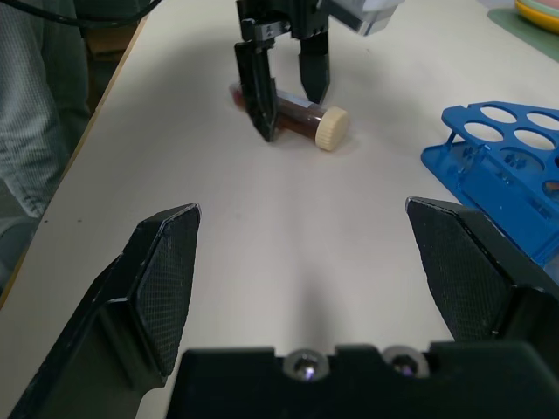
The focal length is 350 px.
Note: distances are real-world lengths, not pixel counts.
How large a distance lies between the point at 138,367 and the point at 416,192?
23.2cm

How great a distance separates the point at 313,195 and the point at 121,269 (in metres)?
0.181

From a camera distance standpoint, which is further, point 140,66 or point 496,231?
point 140,66

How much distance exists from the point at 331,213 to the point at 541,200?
0.123 meters

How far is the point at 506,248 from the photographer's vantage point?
6.9 cm

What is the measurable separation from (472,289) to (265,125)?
0.210 meters

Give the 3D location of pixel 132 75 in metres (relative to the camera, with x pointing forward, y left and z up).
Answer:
(0.334, 0.140, 0.131)

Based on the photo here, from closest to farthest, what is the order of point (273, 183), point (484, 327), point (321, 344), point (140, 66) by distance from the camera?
point (484, 327) → point (321, 344) → point (273, 183) → point (140, 66)

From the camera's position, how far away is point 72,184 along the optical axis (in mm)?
229

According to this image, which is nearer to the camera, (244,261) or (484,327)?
(484,327)

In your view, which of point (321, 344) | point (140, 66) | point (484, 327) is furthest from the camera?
point (140, 66)

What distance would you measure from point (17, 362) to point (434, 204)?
0.182 meters

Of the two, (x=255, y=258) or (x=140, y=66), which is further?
(x=140, y=66)

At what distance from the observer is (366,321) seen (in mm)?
178

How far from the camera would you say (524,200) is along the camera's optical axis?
211 millimetres

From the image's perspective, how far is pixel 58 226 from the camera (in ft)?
0.673

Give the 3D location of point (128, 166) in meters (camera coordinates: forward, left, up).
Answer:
(0.244, 0.104, 0.031)

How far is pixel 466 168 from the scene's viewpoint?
0.818 feet

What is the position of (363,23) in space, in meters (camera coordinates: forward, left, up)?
(0.205, -0.053, 0.112)

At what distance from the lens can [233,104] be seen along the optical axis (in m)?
0.307

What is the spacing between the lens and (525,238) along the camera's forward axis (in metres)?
0.214

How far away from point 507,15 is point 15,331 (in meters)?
0.757

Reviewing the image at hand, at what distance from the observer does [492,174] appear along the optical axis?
22.8 centimetres
